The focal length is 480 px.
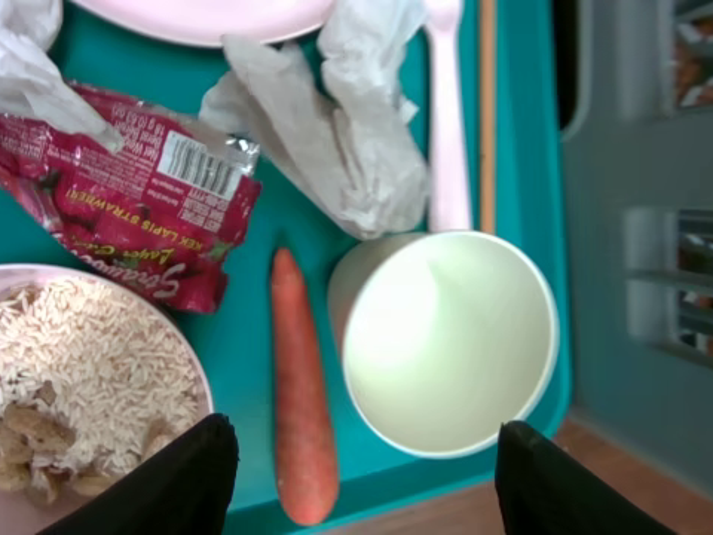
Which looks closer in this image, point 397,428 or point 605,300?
point 397,428

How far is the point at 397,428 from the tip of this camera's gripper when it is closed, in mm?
74

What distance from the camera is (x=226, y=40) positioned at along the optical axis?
166 mm

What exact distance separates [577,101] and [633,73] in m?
0.03

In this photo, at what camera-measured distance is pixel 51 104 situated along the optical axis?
0.504ft

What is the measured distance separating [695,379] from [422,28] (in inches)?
7.40

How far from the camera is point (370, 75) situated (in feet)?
0.57

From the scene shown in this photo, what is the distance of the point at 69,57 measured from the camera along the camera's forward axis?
19.3 cm

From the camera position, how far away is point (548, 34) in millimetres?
220

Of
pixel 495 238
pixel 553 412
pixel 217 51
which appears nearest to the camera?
pixel 495 238

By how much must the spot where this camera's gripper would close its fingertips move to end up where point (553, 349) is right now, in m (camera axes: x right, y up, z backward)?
(0.064, 0.007, -0.064)

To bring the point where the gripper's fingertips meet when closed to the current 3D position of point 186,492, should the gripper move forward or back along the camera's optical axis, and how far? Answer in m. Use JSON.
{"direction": "back", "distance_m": 0.023}

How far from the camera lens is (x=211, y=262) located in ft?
0.61

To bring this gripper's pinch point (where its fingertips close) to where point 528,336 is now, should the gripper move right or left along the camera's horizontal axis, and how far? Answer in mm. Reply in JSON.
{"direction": "right", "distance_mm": 59}

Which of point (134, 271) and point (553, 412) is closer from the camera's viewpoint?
point (134, 271)

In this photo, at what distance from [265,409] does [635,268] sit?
0.18m

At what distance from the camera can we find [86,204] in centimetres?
19.0

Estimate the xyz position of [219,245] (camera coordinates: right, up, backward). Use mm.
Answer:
(-53, 8, -188)

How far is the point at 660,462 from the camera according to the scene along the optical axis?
212mm

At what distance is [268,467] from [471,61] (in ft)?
0.72

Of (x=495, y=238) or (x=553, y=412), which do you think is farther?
(x=553, y=412)

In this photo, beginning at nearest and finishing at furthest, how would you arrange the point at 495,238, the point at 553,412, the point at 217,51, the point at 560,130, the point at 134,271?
the point at 495,238 < the point at 134,271 < the point at 217,51 < the point at 560,130 < the point at 553,412

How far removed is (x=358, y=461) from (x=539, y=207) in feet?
0.52

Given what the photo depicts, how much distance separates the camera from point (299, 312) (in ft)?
0.70

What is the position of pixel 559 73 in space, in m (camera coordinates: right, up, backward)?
(0.095, 0.091, -0.223)

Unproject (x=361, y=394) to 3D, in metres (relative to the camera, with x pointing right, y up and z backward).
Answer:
(0.002, -0.043, -0.164)

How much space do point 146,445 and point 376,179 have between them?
0.14 meters
